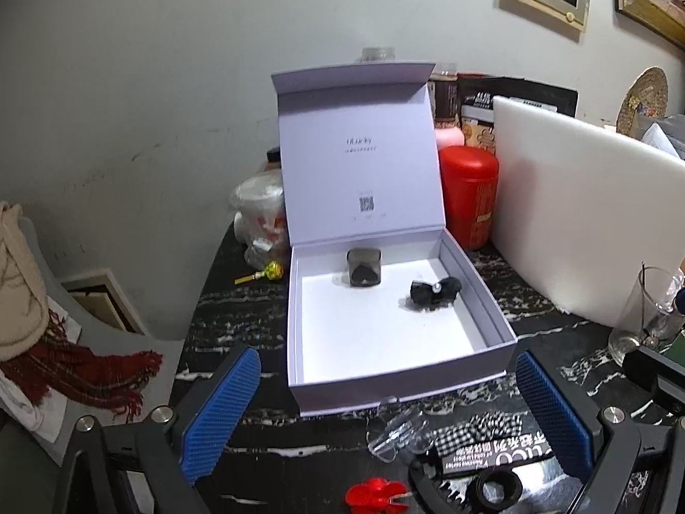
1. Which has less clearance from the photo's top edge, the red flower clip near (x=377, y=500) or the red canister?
The red canister
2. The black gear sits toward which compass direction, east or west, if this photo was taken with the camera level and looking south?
West
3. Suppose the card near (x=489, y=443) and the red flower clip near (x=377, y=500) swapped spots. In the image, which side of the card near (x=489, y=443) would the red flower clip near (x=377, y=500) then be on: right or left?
Right
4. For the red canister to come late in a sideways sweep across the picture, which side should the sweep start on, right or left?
Left
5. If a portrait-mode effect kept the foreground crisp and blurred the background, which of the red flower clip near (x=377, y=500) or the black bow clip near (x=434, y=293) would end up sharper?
The red flower clip
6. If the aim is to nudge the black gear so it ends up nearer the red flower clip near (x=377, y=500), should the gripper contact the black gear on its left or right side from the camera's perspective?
Right
